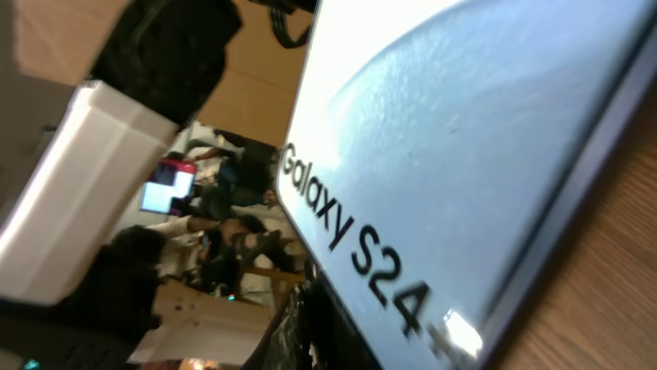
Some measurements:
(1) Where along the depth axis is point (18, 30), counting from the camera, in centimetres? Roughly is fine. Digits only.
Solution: 61
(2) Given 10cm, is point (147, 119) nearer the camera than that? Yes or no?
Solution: no
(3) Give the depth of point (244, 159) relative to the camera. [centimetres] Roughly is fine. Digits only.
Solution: 348
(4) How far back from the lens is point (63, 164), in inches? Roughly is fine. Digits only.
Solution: 8
